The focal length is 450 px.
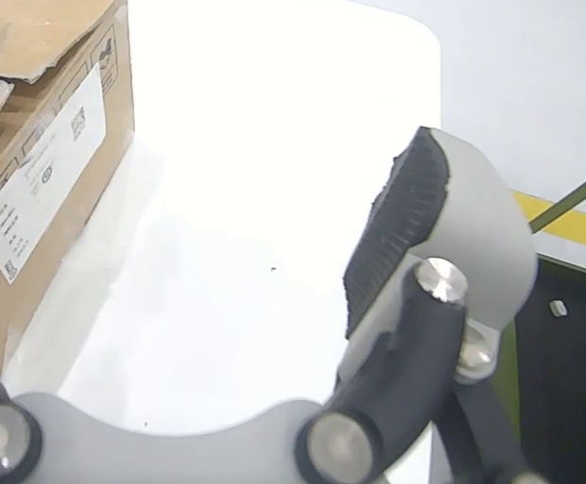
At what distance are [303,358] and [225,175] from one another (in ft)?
0.527

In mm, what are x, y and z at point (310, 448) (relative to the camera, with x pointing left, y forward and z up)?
(-2, 64, -25)

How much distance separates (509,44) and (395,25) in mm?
1325

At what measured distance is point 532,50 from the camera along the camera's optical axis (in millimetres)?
1656

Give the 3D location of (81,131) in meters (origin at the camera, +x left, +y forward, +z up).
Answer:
(0.137, 0.269, 0.068)

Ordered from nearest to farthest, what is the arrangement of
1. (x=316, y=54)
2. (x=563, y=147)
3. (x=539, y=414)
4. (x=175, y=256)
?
(x=175, y=256), (x=316, y=54), (x=539, y=414), (x=563, y=147)

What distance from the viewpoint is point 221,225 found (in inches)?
15.21

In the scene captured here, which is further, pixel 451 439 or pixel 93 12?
pixel 93 12

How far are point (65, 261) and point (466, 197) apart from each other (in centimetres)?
31.9

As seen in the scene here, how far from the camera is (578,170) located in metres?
1.435

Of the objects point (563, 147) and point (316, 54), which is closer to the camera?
point (316, 54)

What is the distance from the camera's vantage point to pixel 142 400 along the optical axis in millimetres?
320

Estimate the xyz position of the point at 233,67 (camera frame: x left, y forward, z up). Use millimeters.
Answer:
(62, 464, 183)

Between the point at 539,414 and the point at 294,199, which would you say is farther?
the point at 539,414

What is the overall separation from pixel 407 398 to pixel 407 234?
32 mm

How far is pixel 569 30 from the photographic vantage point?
177.3 cm

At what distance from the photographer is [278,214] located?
1.327 ft

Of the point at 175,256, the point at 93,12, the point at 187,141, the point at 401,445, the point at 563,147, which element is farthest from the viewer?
the point at 563,147

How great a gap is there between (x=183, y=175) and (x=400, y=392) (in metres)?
0.347

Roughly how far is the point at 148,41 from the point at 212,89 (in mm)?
100

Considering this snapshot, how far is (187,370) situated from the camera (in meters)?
0.335

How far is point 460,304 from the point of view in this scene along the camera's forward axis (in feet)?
0.290

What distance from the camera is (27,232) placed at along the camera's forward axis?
24.7 centimetres
